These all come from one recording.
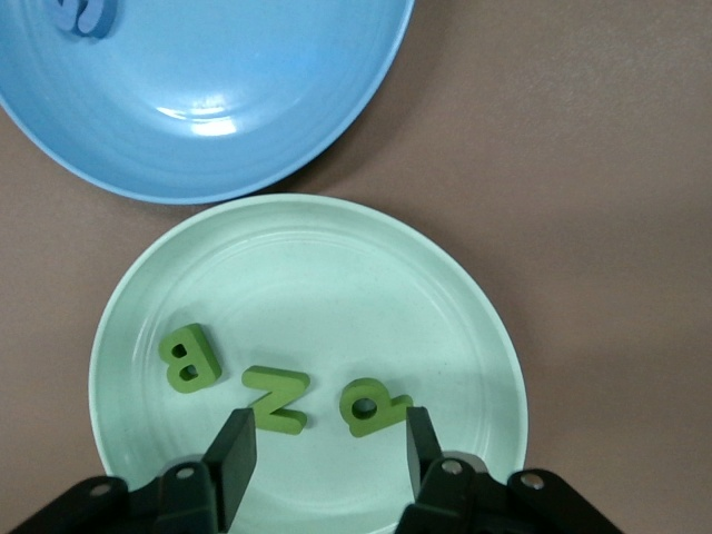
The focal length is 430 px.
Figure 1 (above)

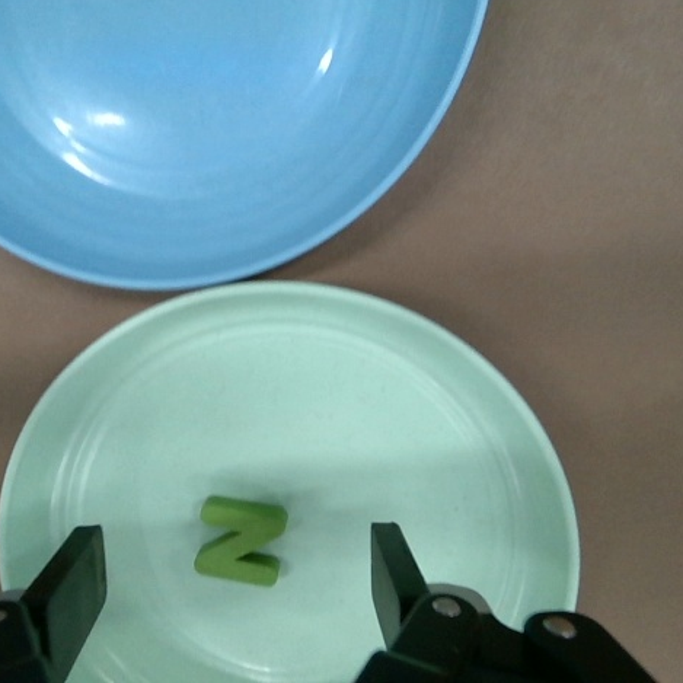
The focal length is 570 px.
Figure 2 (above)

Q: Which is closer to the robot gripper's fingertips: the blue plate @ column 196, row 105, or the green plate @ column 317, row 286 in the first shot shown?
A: green plate
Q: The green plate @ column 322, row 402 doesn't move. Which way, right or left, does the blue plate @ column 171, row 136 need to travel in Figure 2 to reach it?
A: right
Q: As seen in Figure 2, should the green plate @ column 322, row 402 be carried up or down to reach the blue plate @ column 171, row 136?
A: up
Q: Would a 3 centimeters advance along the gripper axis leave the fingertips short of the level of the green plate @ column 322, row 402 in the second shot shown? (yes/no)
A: Yes.
